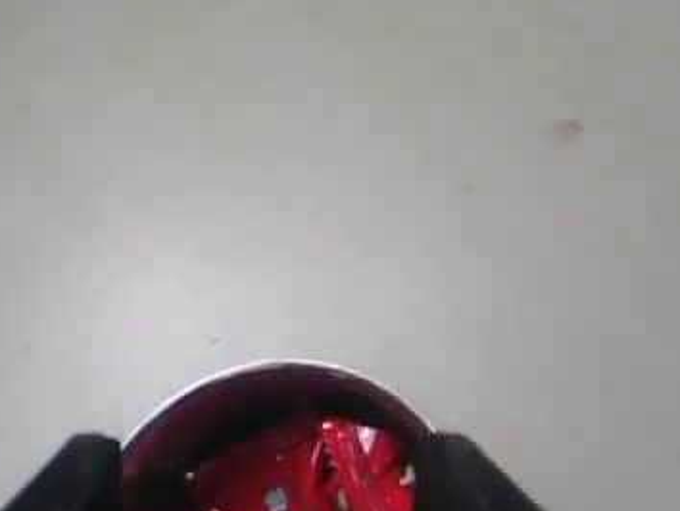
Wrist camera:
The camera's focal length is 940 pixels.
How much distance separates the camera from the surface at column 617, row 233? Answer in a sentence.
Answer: The distance from the camera to the surface at column 617, row 233 is 0.259 m.
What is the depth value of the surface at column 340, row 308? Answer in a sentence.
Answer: From the lens, the surface at column 340, row 308 is about 0.264 m away.
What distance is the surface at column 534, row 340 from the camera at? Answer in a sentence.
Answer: The image puts the surface at column 534, row 340 at a depth of 0.246 m.
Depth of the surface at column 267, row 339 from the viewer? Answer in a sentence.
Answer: The distance between the camera and the surface at column 267, row 339 comes out to 0.263 m.
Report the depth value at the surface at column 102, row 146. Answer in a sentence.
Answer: Looking through the camera, the surface at column 102, row 146 is about 0.321 m away.
